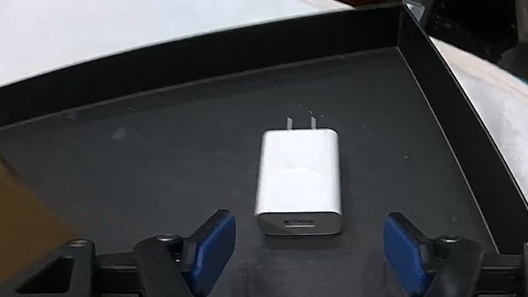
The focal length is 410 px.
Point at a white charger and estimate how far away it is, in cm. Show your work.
Pixel: (299, 167)
Endpoints: (296, 129), (299, 234)
Size in pixels = √((299 - 296)² + (234 - 129)²) = 105 px
Real size ≈ 5.0 cm
Depth = focal length · real size / size in pixels = 410 · 5.0 / 105 = 19.5 cm
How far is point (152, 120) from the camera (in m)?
0.233
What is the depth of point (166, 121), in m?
0.231
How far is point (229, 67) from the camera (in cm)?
25.0
